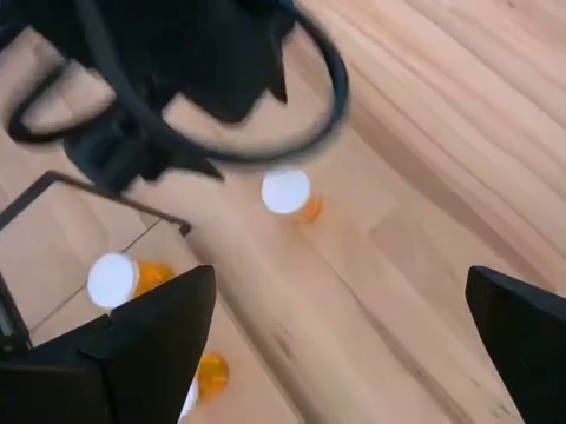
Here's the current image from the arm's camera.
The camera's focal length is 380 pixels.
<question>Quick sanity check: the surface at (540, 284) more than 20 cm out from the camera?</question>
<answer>Yep.</answer>
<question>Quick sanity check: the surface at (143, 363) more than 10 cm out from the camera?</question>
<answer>Nope.</answer>
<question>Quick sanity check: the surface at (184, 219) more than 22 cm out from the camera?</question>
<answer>Yep.</answer>
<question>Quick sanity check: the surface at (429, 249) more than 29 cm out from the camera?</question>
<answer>Yep.</answer>
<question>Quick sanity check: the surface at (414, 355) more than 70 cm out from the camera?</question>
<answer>Nope.</answer>
